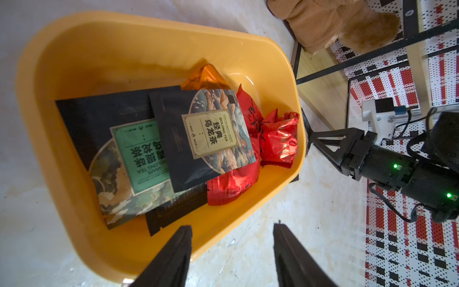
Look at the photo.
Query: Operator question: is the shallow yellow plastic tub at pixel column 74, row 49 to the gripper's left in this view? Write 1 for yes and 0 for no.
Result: 1
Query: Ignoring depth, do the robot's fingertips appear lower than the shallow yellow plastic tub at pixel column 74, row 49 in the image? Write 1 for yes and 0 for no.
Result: 1
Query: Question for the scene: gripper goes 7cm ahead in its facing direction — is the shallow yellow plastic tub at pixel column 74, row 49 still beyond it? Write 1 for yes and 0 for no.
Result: 0
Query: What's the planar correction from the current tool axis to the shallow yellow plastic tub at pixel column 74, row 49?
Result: left: 10.0cm; up: 9.1cm
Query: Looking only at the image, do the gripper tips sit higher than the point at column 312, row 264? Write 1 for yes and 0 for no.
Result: 1
